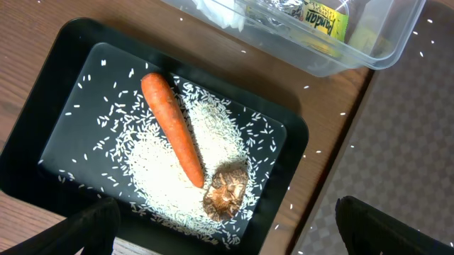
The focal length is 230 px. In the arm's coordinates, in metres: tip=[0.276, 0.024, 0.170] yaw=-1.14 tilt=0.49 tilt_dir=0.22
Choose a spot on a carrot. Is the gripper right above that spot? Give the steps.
Carrot: at (158, 94)
Spot straight below the gripper: (210, 159)
Offset right in the picture ≈ -0.056 m
Offset up in the picture ≈ 0.071 m
Picture right, in the arm's axes = (cos(yaw), sin(yaw)) = (cos(-1.14), sin(-1.14)) = (0.418, -0.909)
Picture up, in the arm's axes = (-sin(yaw), cos(yaw)) = (0.909, 0.418)
Move = offset right × picture right + offset up × picture up = -0.056 × (0.418, -0.909) + 0.071 × (0.909, 0.418) = (0.041, 0.081) m
Target = tip + move = (0.276, 0.024) + (0.041, 0.081) = (0.317, 0.105) m
Length of the move = √(0.041² + 0.081²) = 0.091 m
Lined up (within 0.02 m)? 0.091 ≥ 0.02, so no
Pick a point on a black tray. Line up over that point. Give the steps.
Black tray: at (89, 42)
Spot straight below the gripper: (210, 159)
Offset right in the picture ≈ -0.137 m
Offset up in the picture ≈ 0.129 m
Picture right, in the arm's axes = (cos(yaw), sin(yaw)) = (cos(-1.14), sin(-1.14)) = (0.418, -0.909)
Picture up, in the arm's axes = (-sin(yaw), cos(yaw)) = (0.909, 0.418)
Move = offset right × picture right + offset up × picture up = -0.137 × (0.418, -0.909) + 0.129 × (0.909, 0.418) = (0.060, 0.178) m
Target = tip + move = (0.276, 0.024) + (0.060, 0.178) = (0.336, 0.202) m
Length of the move = √(0.060² + 0.178²) = 0.188 m
Lined up already (within 0.02 m)? 0.188 ≥ 0.02, so no
